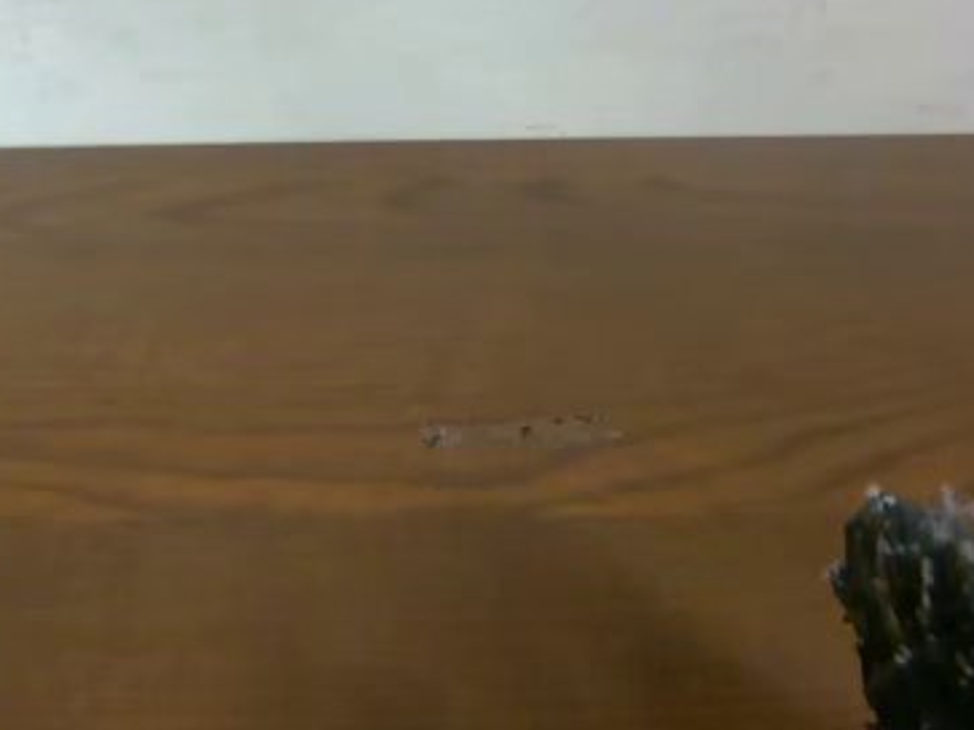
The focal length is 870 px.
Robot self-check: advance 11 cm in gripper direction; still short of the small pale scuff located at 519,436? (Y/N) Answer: Y
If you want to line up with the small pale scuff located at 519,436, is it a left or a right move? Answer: right
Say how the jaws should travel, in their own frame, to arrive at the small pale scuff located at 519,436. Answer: right: 5.1 cm, down: 13.1 cm and forward: 22.3 cm
